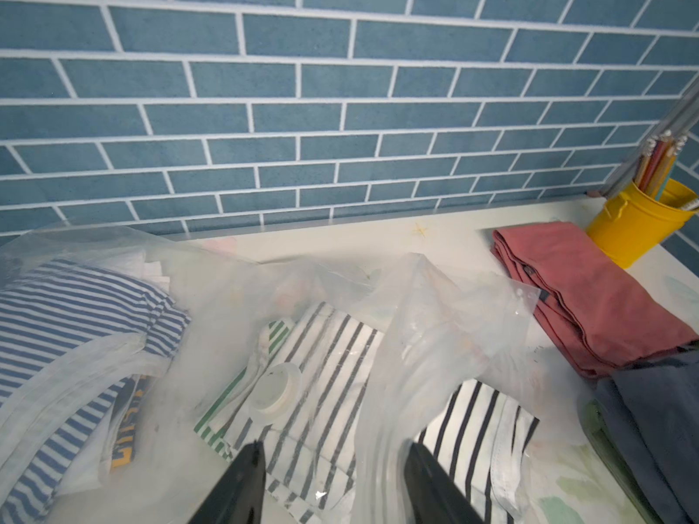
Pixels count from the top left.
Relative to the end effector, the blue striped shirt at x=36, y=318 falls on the left.
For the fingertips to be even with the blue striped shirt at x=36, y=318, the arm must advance 19.9 cm.
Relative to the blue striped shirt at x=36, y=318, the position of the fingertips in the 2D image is lower.
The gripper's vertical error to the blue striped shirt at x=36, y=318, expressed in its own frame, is 10.0 cm down.
